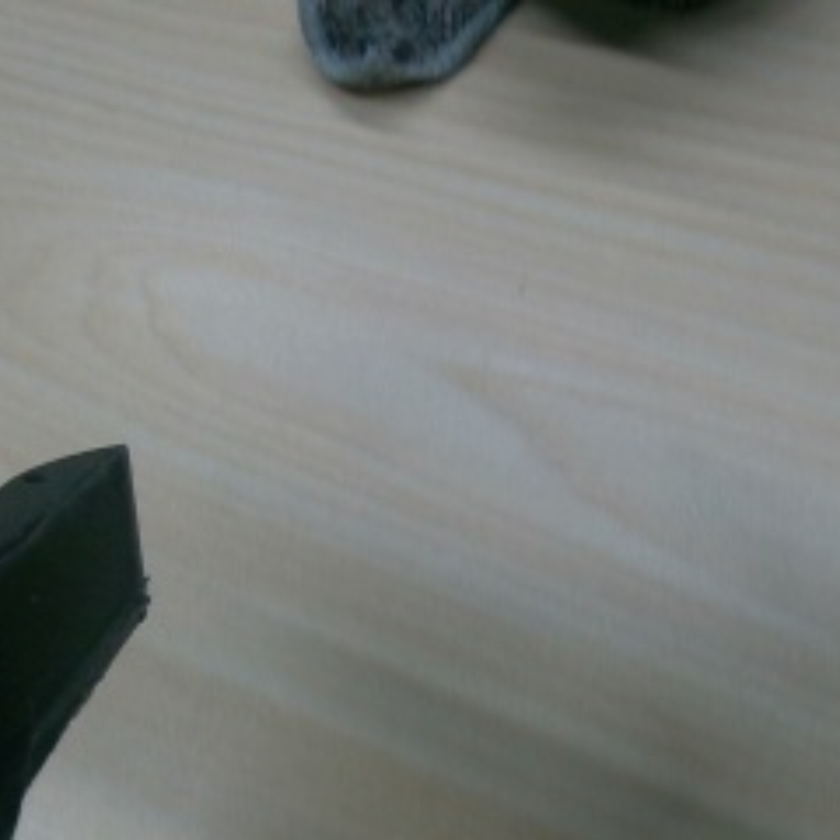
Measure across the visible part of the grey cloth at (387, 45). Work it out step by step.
Real size ~ 4.5 cm
Edges: (306, 45), (484, 45)
Size in the image = 484 - 306 = 178 px
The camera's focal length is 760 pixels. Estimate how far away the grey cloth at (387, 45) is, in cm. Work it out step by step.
Distance from the camera = focal length * real size / size in the image = 760 * 4.5 / 178 = 19.2 cm
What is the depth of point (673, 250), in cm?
16.6
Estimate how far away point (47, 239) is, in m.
0.17
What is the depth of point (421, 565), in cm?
13.8
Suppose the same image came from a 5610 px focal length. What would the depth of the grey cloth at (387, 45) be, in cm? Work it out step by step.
Distance from the camera = focal length * real size / size in the image = 5610 * 4.5 / 178 = 141.8 cm
